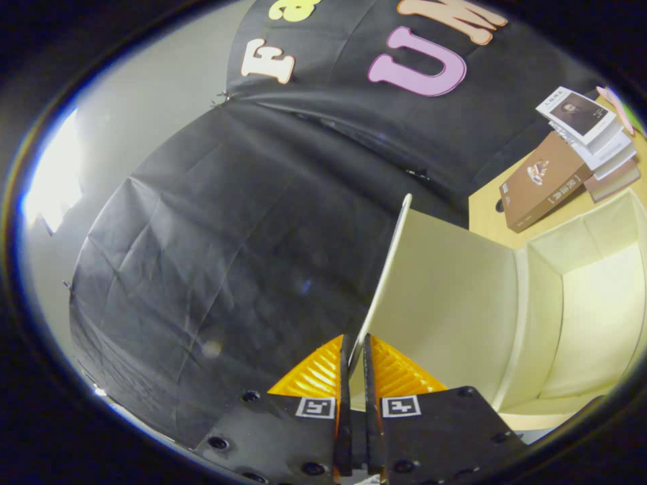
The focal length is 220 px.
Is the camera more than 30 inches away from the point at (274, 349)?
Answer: No.
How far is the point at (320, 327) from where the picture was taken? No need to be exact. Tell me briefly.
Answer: About 22 inches from the camera.
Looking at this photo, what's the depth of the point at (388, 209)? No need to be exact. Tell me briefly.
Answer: 30 inches, roughly.
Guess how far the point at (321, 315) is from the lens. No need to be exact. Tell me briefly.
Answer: I'd estimate 23 inches.
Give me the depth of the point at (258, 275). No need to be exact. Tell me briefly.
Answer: It's about 24 inches away.
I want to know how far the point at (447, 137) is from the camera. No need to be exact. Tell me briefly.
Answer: Looks like 25 inches.
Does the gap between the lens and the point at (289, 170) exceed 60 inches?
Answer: No.
